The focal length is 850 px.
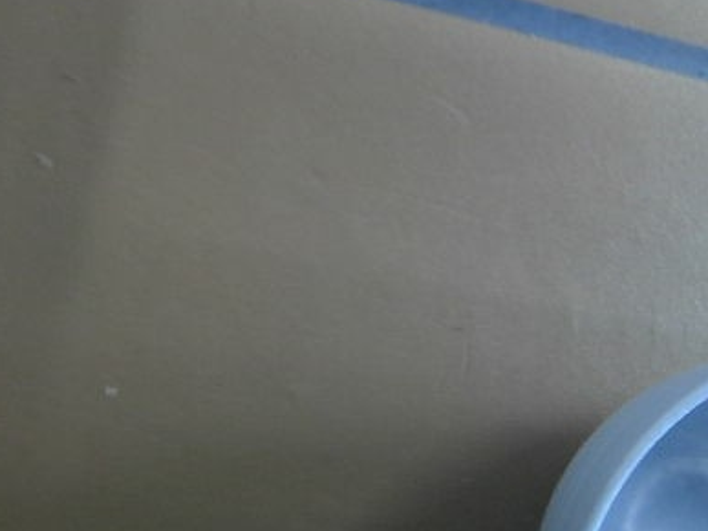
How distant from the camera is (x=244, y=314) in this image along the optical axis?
23.2 cm

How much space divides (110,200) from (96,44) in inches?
1.63

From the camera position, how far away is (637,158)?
0.260 metres

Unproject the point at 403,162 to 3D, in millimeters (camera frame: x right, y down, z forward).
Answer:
(14, -29, 242)

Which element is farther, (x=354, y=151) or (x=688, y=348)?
(x=688, y=348)

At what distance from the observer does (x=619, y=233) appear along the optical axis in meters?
0.259

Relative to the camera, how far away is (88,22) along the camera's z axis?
220 millimetres

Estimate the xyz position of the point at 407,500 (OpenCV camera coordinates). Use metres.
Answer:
(0.015, 0.067, 0.245)

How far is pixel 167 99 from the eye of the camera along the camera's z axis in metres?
0.226

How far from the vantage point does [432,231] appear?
245mm

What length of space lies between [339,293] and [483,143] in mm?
61

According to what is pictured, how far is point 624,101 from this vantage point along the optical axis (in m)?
0.258

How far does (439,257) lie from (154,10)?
104 mm

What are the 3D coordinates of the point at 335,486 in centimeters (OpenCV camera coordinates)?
(-0.5, 6.2, 24.0)

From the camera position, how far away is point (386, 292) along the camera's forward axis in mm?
242

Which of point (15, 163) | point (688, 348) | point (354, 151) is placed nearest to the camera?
point (15, 163)

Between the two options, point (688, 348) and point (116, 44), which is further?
point (688, 348)

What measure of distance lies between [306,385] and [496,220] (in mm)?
73

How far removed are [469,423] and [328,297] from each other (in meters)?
0.055

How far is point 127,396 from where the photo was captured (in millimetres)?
225

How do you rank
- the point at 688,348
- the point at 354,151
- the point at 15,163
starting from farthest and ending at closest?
the point at 688,348
the point at 354,151
the point at 15,163

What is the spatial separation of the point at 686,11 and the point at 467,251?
0.331 ft

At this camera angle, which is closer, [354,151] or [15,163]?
[15,163]
